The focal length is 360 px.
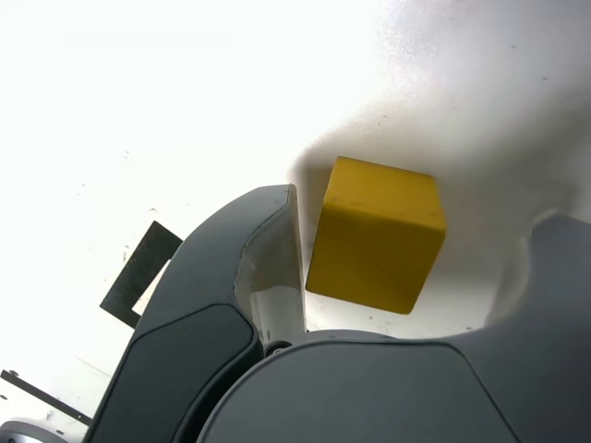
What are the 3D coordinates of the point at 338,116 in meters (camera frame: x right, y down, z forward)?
(0.018, -0.041, 0.141)

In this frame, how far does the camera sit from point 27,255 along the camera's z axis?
0.757ft

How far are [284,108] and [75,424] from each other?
394mm

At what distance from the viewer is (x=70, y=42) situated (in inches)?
5.85

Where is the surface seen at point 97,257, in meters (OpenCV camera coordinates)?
(-0.118, 0.022, 0.217)

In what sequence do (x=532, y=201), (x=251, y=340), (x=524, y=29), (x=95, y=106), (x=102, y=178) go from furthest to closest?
1. (x=102, y=178)
2. (x=95, y=106)
3. (x=532, y=201)
4. (x=524, y=29)
5. (x=251, y=340)

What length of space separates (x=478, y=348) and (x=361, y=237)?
63 millimetres

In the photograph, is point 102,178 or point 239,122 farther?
point 102,178

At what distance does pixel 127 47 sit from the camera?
0.144 metres

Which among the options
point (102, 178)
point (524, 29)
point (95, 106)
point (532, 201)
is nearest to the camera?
point (524, 29)

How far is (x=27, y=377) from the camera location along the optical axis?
1.067 feet

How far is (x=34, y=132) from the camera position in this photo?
0.581 ft

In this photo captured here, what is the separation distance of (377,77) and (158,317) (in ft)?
0.355

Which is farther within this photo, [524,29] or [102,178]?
[102,178]

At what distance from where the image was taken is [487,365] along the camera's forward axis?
0.185 feet

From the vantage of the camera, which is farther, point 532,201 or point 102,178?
point 102,178

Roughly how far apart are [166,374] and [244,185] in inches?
4.41

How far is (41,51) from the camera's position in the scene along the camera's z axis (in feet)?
0.503

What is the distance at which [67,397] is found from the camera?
1.080 feet

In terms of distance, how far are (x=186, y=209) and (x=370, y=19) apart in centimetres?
11.9

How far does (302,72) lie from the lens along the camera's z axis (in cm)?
13.5

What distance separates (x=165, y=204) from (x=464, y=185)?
139 mm

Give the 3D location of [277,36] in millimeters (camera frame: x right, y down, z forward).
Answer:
(-5, -67, 130)
